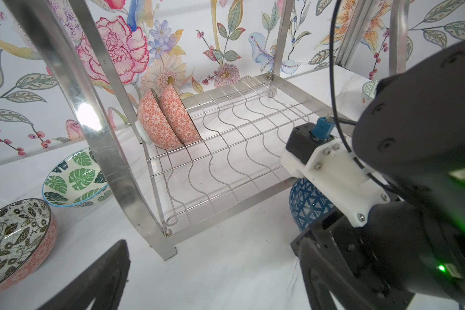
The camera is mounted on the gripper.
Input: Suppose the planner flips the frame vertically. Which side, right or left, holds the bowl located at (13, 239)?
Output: left
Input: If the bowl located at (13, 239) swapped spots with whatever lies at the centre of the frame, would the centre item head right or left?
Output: left
